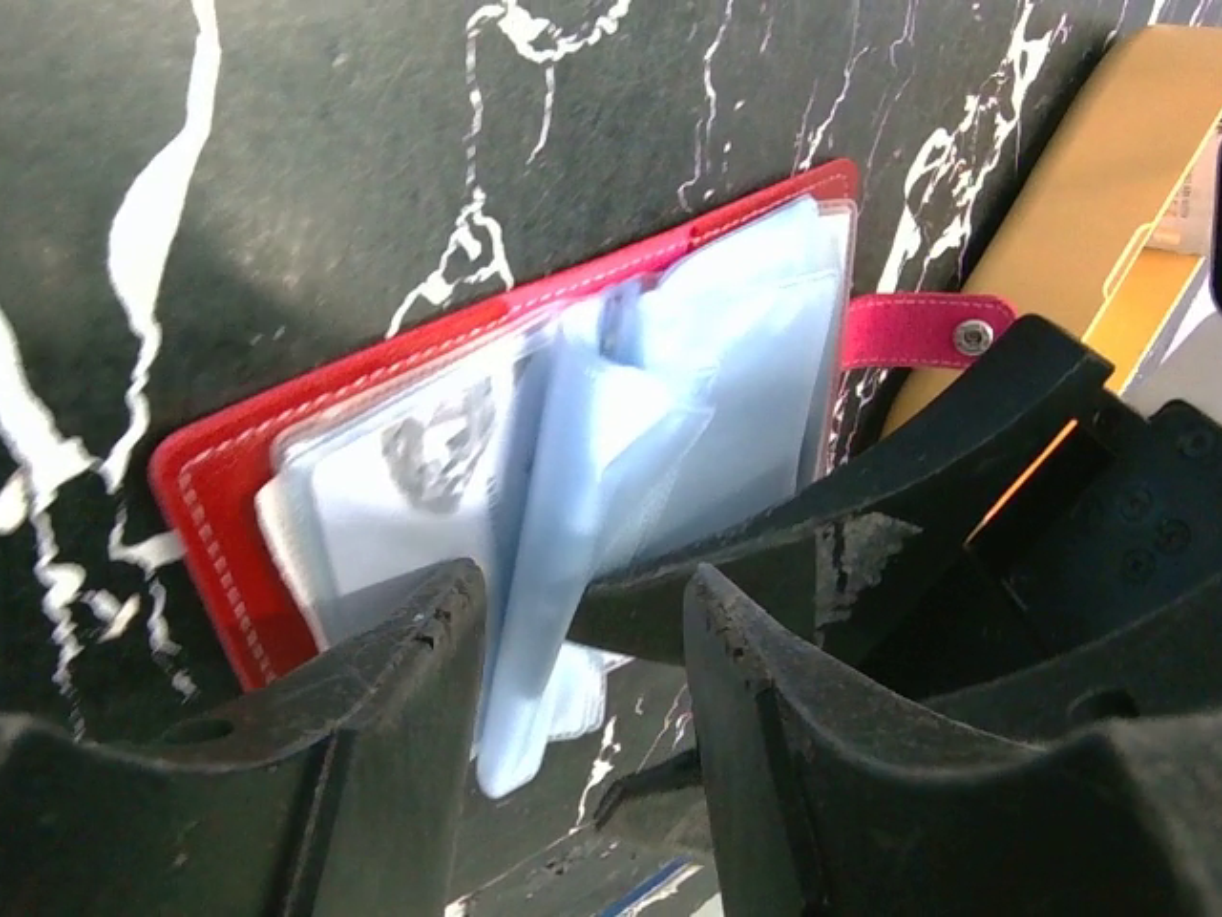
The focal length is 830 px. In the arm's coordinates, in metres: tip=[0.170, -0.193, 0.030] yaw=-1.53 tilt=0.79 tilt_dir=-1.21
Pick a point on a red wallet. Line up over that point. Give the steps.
Red wallet: pixel (905, 329)
Where the gripper would land: (542, 539)
Error right in the picture ≈ 0.121 m
Error up in the picture ≈ 0.002 m
Picture right, in the arm's axes = (cos(yaw), sin(yaw)) = (cos(-1.53), sin(-1.53)) = (0.041, -0.999)
Picture up, in the arm's axes = (-sin(yaw), cos(yaw)) = (0.999, 0.041)
Move = error right × picture right + error up × picture up = 0.121 × (0.041, -0.999) + 0.002 × (0.999, 0.041) = (0.007, -0.121) m
Goal = tip + move = (0.170, -0.193) + (0.007, -0.121) = (0.177, -0.314) m
Distance to move = √(0.007² + (-0.121)²) = 0.121 m
Lined up before moving (within 0.02 m)? 0.121 ≥ 0.02, so no
